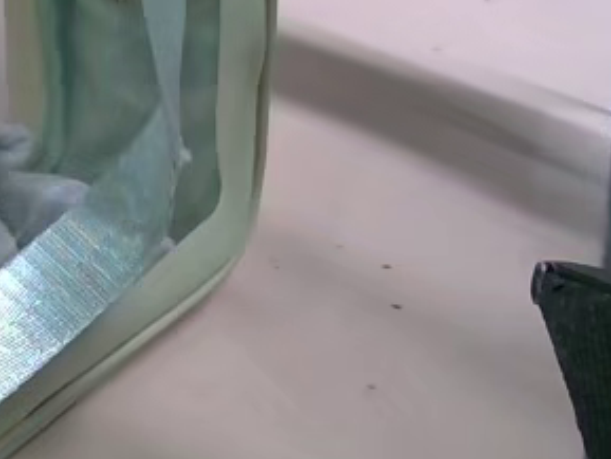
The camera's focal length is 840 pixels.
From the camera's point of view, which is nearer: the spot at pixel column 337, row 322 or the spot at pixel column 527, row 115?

the spot at pixel column 337, row 322

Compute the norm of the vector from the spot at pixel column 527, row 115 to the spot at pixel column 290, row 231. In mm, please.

154mm

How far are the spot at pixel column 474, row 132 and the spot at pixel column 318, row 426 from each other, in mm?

189mm

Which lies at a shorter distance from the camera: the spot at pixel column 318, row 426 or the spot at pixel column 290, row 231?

the spot at pixel column 318, row 426

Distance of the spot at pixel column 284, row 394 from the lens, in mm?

248mm

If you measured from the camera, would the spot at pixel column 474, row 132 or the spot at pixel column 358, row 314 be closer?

the spot at pixel column 358, row 314

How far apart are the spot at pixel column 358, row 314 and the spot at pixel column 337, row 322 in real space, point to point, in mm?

9mm

